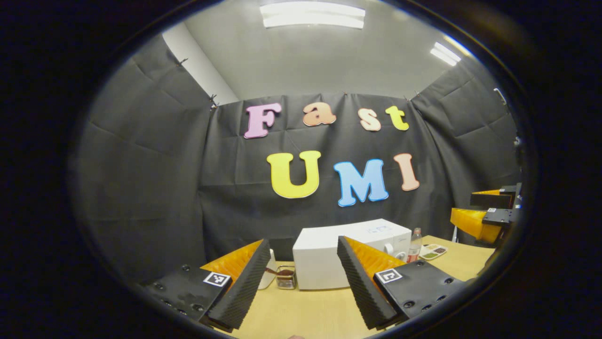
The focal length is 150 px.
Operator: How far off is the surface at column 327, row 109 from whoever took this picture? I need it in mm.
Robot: 1139 millimetres
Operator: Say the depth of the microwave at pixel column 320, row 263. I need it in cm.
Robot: 41.8 centimetres
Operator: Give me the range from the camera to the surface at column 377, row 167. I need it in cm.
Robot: 96.7 centimetres
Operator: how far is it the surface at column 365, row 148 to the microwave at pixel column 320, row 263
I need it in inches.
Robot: 35.6 inches
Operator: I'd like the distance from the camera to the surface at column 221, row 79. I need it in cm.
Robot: 186.8 centimetres
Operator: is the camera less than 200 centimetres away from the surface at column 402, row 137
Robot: yes
